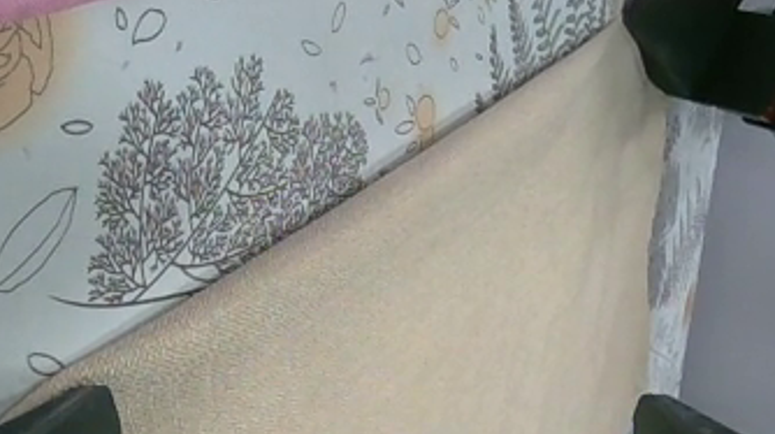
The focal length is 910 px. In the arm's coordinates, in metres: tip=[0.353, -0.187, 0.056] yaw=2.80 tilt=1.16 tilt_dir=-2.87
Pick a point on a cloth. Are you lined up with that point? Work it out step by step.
Cloth: at (372, 425)
Going straight down, the gripper lands at: (169, 362)
Offset right in the picture ≈ 0.079 m
Offset up in the picture ≈ -0.047 m
Picture right, in the arm's axes = (cos(yaw), sin(yaw)) = (cos(2.80), sin(2.80)) = (-0.942, 0.335)
Picture up, in the arm's axes = (-sin(yaw), cos(yaw)) = (-0.335, -0.942)
Move = offset right × picture right + offset up × picture up = 0.079 × (-0.942, 0.335) + (-0.047) × (-0.335, -0.942) = (-0.059, 0.071) m
Goal = tip + move = (0.353, -0.187) + (-0.059, 0.071) = (0.294, -0.116) m
Length of the move = √((-0.059)² + 0.071²) = 0.092 m
Lined up (within 0.02 m)? 0.092 ≥ 0.02, so no
